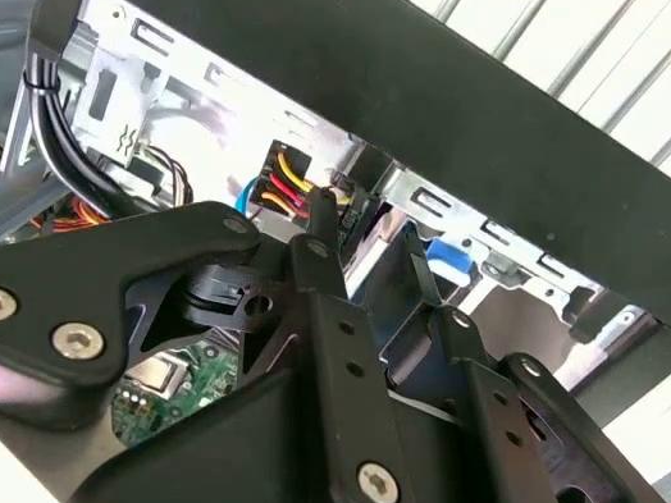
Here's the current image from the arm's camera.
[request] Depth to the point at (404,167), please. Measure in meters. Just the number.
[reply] 0.150
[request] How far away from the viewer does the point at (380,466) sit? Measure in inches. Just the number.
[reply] 2.6
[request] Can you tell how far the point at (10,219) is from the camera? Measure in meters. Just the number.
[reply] 0.244
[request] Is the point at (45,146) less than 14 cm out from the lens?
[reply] no
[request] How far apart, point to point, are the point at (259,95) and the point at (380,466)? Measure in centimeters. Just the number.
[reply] 10.8
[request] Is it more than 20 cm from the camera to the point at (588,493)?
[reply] no
